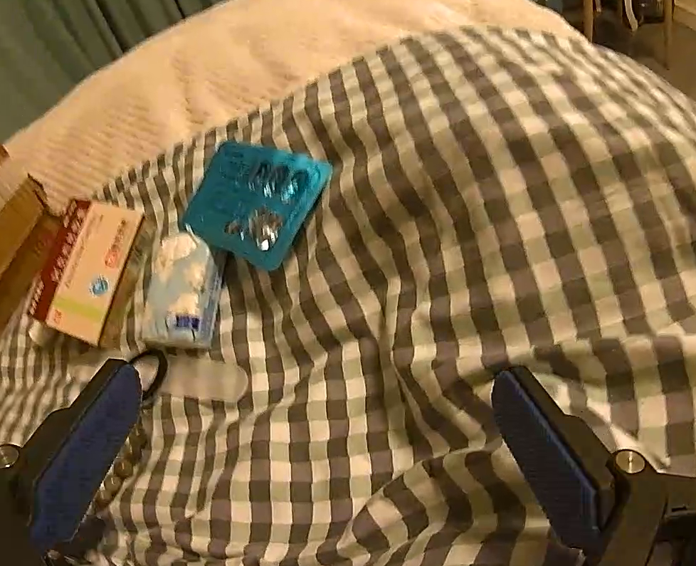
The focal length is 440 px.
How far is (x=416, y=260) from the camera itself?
196 millimetres

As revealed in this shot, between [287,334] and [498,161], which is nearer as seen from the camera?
[498,161]

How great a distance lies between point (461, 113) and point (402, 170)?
3.8cm

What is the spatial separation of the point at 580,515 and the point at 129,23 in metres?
2.61

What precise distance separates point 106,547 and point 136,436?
7.3 cm

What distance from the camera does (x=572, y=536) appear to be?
0.07 meters

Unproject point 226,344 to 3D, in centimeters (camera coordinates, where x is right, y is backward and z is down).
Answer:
(-7.0, -24.8, 3.6)

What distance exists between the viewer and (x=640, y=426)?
0.359ft

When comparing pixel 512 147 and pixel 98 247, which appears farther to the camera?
pixel 98 247

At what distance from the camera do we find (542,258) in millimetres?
155

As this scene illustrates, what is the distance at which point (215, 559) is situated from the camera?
0.16m

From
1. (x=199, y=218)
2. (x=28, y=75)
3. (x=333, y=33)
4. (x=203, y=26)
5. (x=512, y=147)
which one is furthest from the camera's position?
(x=28, y=75)

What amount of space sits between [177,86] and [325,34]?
0.550 ft

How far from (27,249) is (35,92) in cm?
155.0

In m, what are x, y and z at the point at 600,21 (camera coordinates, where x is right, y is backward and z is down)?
(1.381, -1.735, -1.332)

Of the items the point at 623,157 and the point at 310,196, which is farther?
the point at 310,196

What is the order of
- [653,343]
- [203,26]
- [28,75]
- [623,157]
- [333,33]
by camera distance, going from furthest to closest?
[28,75]
[203,26]
[333,33]
[623,157]
[653,343]

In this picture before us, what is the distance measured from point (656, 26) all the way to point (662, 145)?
8.103ft

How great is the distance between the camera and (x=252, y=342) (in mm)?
244

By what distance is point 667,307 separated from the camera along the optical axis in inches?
4.90

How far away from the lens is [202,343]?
24.6 centimetres

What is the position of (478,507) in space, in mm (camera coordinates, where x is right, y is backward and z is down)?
(43, -125, 73)

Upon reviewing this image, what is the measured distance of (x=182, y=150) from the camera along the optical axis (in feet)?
1.09
